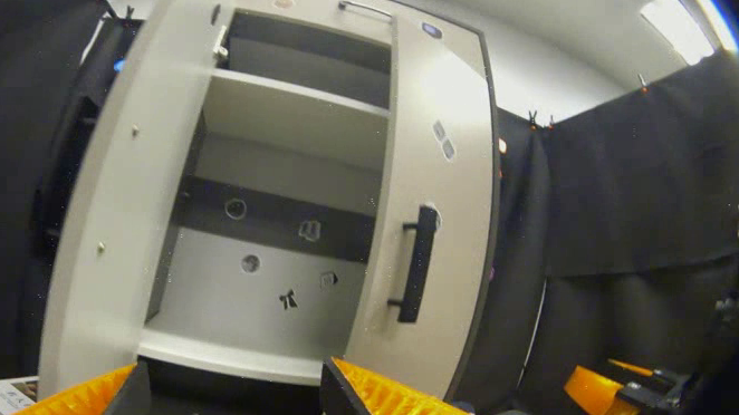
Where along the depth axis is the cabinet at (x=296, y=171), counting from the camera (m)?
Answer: 0.731 m
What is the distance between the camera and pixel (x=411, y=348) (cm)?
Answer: 44.2 cm
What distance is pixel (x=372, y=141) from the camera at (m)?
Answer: 0.652 m
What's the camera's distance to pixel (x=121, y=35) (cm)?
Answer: 97.7 cm
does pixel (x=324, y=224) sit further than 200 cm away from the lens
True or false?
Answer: false
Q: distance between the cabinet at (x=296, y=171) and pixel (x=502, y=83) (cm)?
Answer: 197.3 cm
